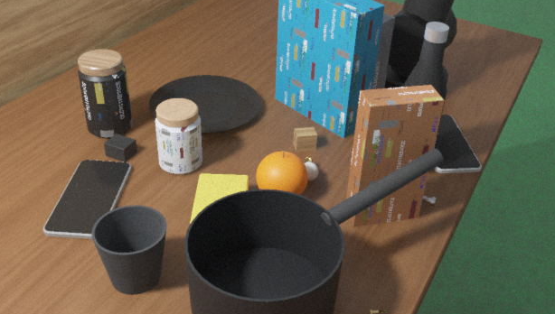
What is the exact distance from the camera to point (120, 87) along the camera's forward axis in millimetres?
929

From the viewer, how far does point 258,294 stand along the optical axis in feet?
2.370

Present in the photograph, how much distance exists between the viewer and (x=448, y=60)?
1229 mm

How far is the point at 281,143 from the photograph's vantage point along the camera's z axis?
3.204 ft

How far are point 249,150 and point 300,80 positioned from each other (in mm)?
151

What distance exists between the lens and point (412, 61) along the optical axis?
3.452ft

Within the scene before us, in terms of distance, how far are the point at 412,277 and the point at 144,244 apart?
32.7cm

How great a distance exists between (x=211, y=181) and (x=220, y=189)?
19 mm

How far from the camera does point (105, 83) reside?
0.909 meters

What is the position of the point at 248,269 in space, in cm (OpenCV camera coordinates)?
(-3.5, 13.6, 75.4)

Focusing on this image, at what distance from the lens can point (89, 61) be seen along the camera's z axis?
91.0 cm

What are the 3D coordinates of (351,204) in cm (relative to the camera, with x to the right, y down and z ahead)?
(8.5, 5.5, 71.0)

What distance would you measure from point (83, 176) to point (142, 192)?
0.284ft

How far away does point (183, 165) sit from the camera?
889 millimetres

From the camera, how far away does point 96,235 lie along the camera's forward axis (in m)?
0.699

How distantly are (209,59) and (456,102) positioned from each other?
1.547 ft

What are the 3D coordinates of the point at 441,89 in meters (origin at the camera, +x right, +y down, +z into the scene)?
(0.225, -0.092, 0.835)

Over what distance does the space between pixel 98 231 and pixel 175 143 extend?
19.6 cm
